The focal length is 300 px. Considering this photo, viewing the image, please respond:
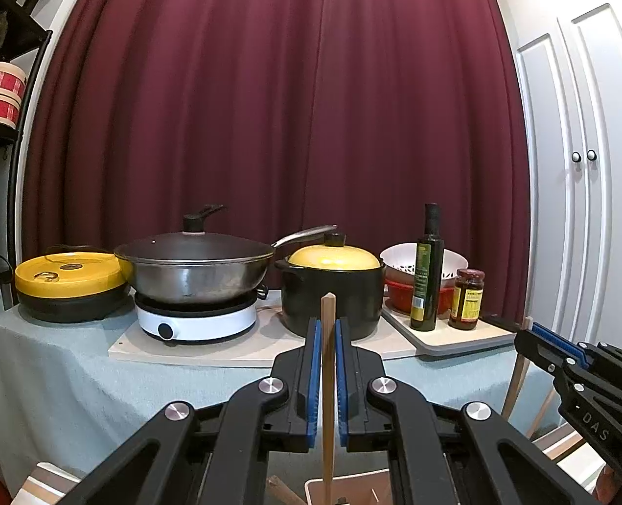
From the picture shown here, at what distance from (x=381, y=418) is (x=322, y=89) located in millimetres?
937

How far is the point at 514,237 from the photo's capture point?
822 millimetres

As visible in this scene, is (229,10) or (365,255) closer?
(365,255)

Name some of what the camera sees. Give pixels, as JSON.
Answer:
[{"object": "pale wooden chopstick", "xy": [328, 406]}]

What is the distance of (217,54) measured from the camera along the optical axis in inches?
31.40

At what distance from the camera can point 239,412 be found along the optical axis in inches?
2.69

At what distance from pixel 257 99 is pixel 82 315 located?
29.90 inches

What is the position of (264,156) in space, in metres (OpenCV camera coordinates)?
(-0.145, -0.294, 0.888)

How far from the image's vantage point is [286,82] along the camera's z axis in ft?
2.834

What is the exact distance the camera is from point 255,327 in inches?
23.91

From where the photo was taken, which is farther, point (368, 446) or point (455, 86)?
point (455, 86)

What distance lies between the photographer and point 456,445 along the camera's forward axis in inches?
2.43

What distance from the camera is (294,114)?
882mm

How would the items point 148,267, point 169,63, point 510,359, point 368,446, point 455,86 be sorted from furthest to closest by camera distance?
point 455,86
point 169,63
point 510,359
point 148,267
point 368,446

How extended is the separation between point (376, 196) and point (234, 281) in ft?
1.912

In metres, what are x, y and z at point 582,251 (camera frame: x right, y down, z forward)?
(0.870, -0.005, 0.677)

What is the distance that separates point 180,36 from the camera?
753 mm

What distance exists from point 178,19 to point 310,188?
77.7cm
